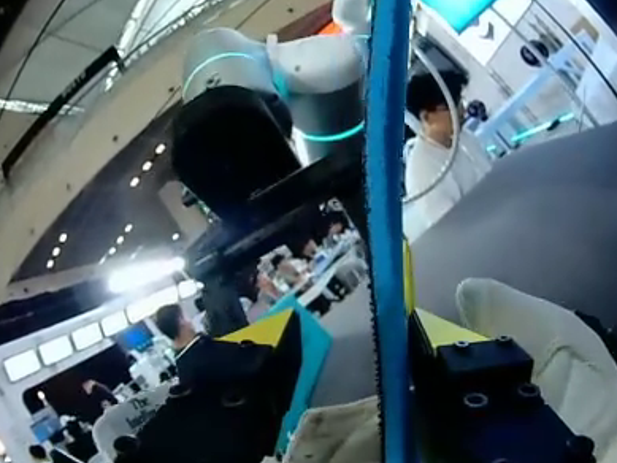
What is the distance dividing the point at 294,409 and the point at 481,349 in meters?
0.437

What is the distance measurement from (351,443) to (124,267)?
7485 millimetres

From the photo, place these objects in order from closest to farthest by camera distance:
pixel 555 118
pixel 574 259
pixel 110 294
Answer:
pixel 574 259 < pixel 555 118 < pixel 110 294

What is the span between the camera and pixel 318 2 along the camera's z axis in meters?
5.072

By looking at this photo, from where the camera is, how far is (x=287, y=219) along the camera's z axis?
0.717ft

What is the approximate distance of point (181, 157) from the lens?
0.594 feet

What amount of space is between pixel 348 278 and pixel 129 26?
591.7 centimetres

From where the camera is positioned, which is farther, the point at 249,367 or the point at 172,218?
the point at 172,218

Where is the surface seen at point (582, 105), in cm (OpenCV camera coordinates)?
(110.0, -47.8, 94.6)

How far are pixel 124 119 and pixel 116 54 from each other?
129.6cm

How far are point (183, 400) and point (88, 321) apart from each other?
7.322 m

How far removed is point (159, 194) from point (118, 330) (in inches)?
117.87

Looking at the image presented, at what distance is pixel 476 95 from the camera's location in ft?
14.393

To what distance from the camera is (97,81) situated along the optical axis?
203.57 inches

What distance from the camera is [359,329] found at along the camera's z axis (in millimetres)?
626

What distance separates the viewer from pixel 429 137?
113.5 cm

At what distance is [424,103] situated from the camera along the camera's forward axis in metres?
1.064

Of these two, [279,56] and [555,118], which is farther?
[555,118]

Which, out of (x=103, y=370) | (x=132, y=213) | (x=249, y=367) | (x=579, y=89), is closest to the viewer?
(x=249, y=367)

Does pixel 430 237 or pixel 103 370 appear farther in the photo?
pixel 103 370

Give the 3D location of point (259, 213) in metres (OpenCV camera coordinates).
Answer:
(-0.032, -0.011, 0.218)

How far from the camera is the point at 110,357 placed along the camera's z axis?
16.289ft

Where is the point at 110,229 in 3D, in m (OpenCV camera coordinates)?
(-4.318, 0.097, 6.393)
